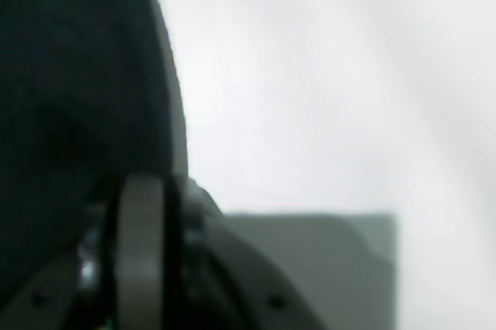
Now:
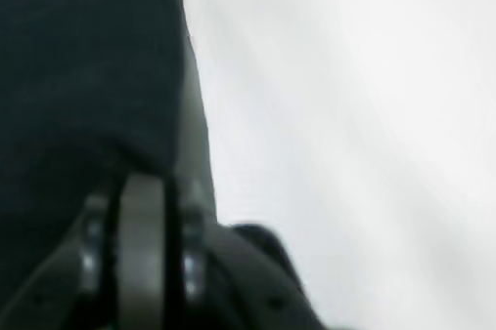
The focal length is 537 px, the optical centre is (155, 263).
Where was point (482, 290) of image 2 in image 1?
out of view
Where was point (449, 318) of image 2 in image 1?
out of view
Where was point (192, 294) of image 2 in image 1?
on the gripper
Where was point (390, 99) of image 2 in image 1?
out of view
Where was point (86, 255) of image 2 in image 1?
on the gripper
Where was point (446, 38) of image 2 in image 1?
out of view
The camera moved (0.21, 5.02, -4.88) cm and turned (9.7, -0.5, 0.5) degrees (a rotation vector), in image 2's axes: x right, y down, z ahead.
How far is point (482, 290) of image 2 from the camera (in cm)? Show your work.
In image 1: out of view, so can't triangulate
Depth by eye ≈ 15.4 cm
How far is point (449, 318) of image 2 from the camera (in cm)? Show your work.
In image 1: out of view, so can't triangulate
Depth by eye ≈ 15.4 cm
